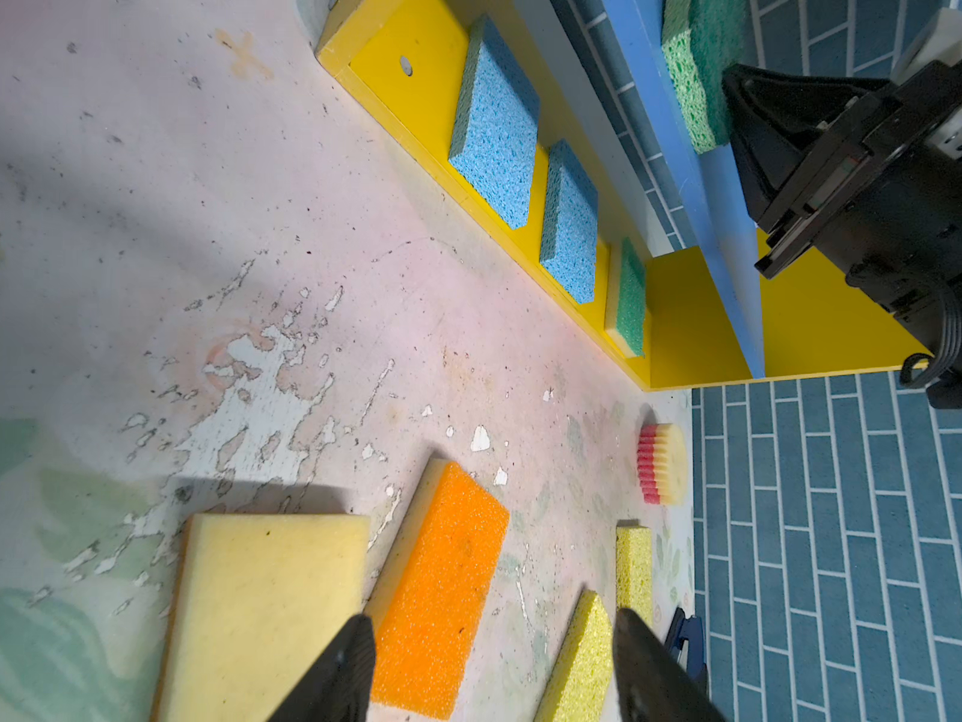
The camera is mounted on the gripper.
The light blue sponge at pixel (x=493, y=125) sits 30.3 cm from the gripper's fingertips.
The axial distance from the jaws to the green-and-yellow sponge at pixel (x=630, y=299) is 39.8 cm.
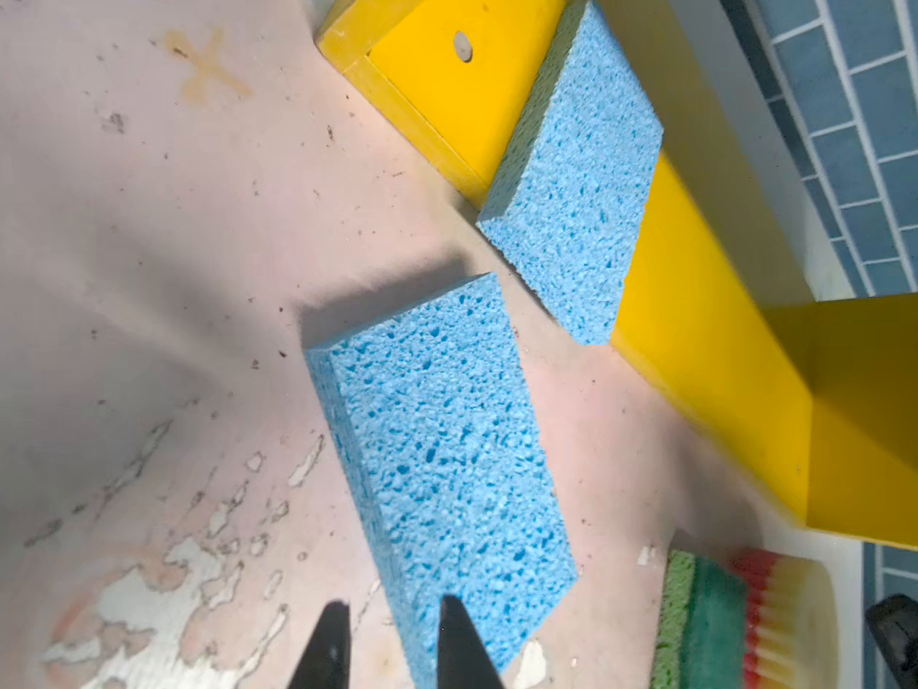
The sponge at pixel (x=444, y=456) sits 5.4 cm from the gripper's fingertips.
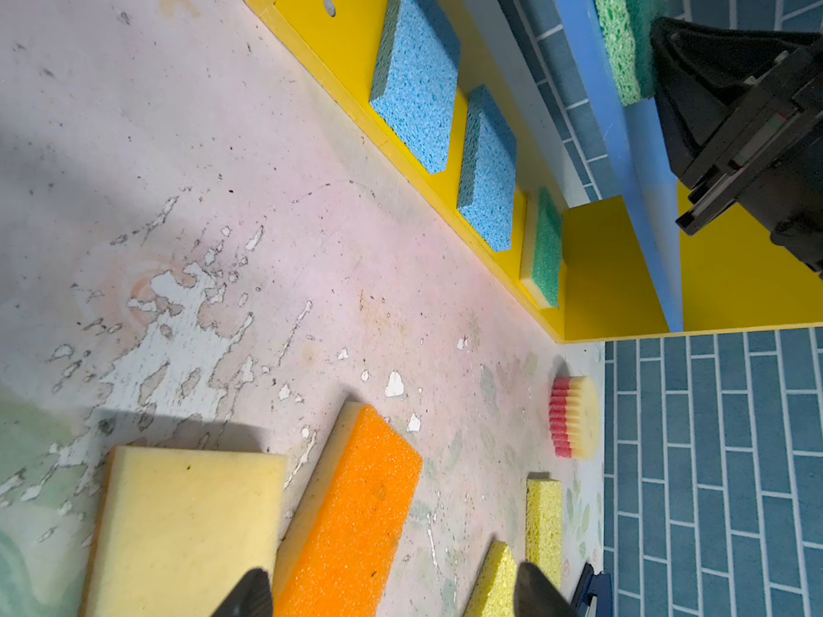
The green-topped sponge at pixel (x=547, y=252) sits 43.9 cm from the gripper's fingertips.
